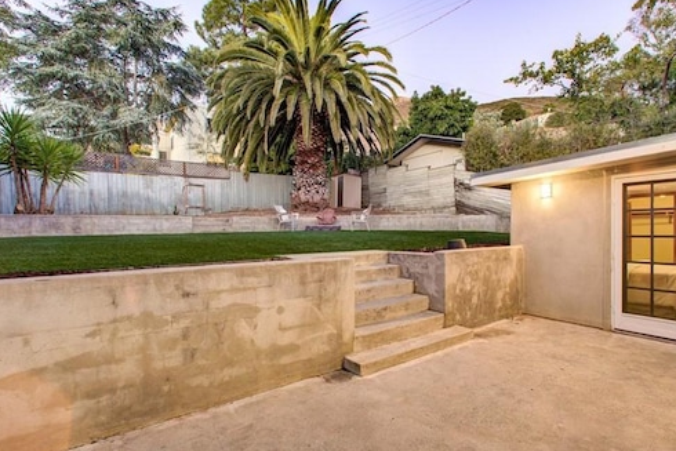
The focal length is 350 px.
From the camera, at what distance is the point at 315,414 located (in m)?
2.48

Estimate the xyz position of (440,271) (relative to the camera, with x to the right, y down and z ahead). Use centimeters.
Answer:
(127, 56, 412)

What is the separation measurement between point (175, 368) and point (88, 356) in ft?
1.67

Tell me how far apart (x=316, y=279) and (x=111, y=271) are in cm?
159

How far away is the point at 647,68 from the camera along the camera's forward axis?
10982 mm

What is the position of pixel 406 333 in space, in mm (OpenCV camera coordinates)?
(764, 1184, 3716)

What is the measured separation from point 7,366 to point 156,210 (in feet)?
37.1

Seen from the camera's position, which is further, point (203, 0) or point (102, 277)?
point (203, 0)

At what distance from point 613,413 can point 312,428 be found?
84.1 inches

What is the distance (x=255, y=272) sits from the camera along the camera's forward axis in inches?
111

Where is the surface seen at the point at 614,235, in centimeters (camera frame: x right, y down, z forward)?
(353, 12, 413)

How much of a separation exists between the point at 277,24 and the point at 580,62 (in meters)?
10.5

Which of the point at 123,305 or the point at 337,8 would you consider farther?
the point at 337,8

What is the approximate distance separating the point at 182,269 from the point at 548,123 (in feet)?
45.5

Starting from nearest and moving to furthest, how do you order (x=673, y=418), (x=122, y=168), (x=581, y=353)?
1. (x=673, y=418)
2. (x=581, y=353)
3. (x=122, y=168)

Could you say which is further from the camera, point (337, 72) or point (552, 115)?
point (552, 115)

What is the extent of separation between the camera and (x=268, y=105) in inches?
399

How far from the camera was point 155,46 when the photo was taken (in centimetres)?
1701

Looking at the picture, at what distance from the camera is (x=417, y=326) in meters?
3.79

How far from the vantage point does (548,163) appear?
450cm

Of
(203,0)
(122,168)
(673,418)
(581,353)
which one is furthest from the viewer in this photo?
(203,0)

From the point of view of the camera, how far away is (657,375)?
2834mm

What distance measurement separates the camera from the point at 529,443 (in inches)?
78.9
